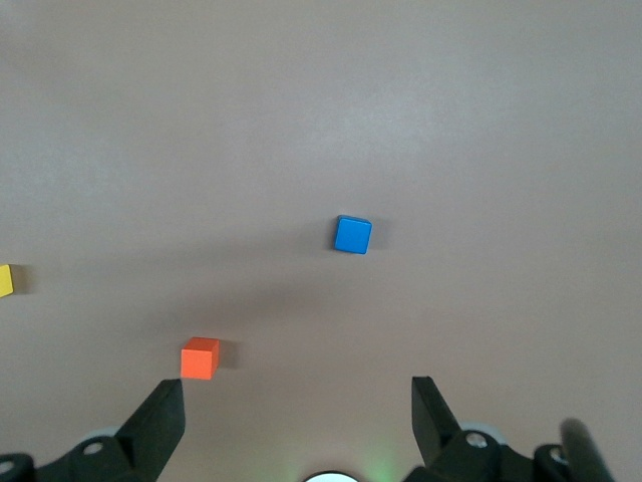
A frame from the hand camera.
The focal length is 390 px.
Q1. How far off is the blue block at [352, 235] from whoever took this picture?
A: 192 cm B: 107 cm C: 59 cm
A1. C: 59 cm

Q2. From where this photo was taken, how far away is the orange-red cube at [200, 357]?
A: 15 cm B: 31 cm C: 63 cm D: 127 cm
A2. C: 63 cm

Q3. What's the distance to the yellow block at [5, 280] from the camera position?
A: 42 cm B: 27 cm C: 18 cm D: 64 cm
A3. D: 64 cm

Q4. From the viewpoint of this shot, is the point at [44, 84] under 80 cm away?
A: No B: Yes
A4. B: Yes

